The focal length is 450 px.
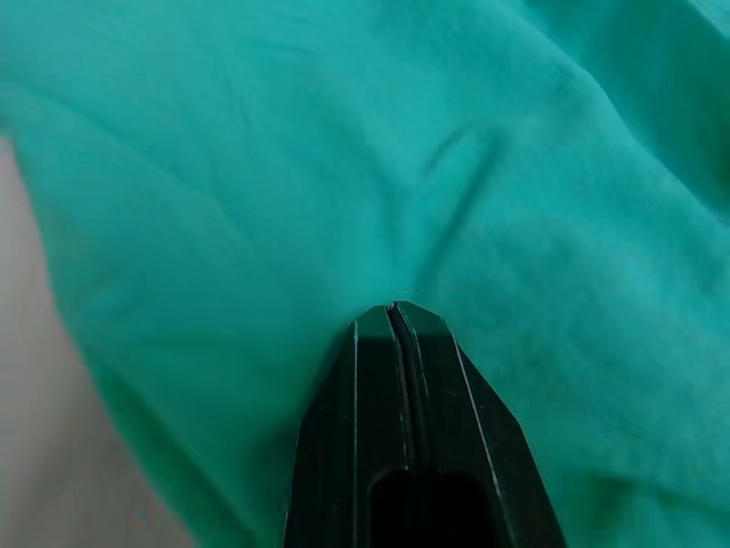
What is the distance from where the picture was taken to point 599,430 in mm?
80

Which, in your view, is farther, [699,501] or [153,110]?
[153,110]

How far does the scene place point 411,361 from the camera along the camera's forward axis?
70 mm

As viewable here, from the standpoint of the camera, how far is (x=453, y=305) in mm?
93

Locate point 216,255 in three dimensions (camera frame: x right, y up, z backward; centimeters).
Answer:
(-3.1, 0.3, -9.4)

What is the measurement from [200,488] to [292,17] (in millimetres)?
116

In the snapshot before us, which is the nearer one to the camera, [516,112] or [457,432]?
[457,432]

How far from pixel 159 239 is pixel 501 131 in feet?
0.274

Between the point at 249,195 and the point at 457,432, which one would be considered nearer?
the point at 457,432

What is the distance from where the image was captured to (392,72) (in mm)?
118

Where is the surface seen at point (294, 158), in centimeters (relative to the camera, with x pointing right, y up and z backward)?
(-1.6, 2.7, -10.5)

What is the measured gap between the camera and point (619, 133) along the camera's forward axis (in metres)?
0.109

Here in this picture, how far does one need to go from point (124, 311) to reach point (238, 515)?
0.043m

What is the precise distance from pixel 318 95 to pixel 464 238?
5.2 cm

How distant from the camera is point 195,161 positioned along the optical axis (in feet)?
0.333

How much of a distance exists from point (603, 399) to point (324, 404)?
0.173ft

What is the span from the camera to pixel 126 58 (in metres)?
0.109

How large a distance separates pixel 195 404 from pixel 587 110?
11.2cm

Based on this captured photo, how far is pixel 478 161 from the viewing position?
0.351ft

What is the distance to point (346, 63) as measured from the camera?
0.117 m

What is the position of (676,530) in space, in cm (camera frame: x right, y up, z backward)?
(5.2, -4.3, -7.3)
